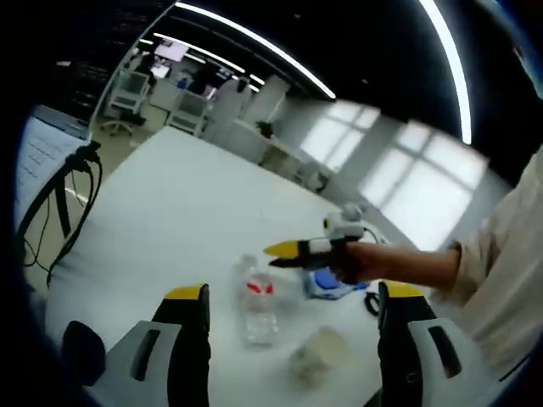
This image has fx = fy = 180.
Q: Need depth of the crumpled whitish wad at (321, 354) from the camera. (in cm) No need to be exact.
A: 17 centimeters
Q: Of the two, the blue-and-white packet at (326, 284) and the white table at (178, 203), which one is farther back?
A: The blue-and-white packet
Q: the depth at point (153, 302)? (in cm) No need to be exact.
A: 17 centimeters
